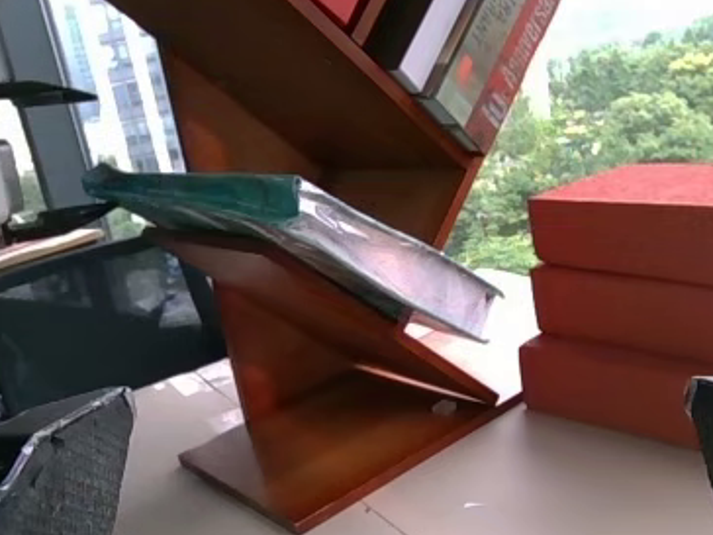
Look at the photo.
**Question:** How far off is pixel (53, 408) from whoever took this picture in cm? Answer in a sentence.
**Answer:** It's about 8.5 cm away.

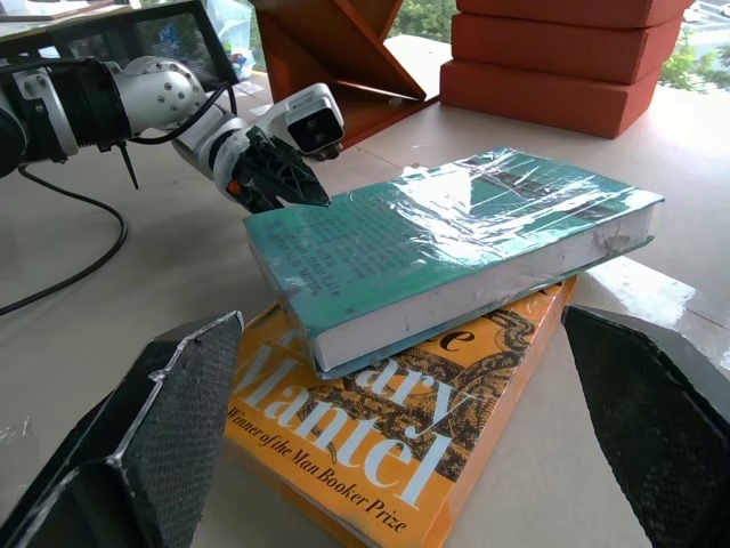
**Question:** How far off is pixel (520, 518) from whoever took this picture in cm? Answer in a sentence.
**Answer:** It's about 20.0 cm away.

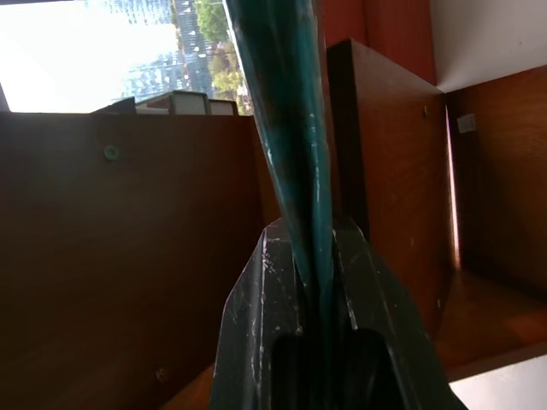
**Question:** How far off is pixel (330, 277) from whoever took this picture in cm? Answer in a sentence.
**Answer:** It's about 6.7 cm away.

